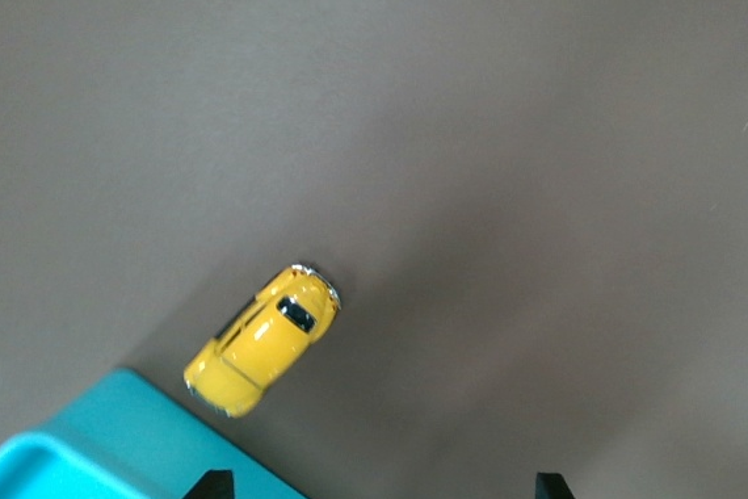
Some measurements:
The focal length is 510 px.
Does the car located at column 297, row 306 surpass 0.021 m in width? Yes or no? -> yes
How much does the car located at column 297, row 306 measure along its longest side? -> It's about 3.8 in long.
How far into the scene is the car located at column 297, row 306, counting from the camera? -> Close to 11.1 in.
